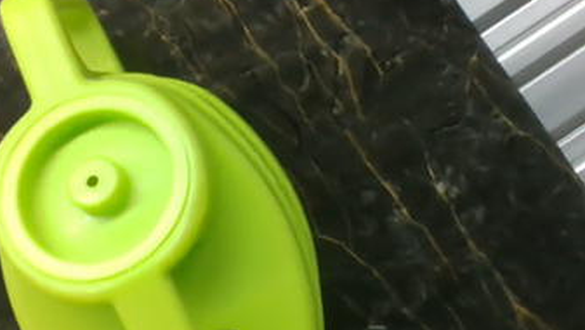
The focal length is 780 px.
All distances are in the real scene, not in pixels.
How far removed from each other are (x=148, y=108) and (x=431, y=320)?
24.1 cm

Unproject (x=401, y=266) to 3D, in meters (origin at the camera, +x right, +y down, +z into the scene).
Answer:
(0.064, 0.059, 0.458)

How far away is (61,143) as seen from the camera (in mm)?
301

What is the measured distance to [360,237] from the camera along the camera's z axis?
0.46 meters

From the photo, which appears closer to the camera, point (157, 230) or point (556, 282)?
point (157, 230)

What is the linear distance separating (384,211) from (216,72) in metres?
0.13

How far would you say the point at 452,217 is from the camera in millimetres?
458

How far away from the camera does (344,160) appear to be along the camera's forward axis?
45.4 centimetres

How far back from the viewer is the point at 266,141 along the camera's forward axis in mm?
452

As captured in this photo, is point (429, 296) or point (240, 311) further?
point (429, 296)

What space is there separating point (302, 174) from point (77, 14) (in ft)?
0.51

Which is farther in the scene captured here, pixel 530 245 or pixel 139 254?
pixel 530 245

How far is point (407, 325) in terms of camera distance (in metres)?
0.46

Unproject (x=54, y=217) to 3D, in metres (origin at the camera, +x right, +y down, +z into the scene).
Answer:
(-0.088, 0.019, 0.294)

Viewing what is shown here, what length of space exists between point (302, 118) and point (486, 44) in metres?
0.12

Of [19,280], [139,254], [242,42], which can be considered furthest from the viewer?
[242,42]

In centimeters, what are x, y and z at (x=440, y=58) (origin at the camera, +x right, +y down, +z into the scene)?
(8.6, -6.2, 45.4)

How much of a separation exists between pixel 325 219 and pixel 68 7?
0.19 meters

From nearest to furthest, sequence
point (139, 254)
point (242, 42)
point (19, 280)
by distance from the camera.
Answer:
1. point (139, 254)
2. point (19, 280)
3. point (242, 42)

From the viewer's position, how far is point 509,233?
18.10 inches

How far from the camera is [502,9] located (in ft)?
1.50

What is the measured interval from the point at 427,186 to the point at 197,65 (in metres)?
0.15

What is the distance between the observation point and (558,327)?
0.46 m
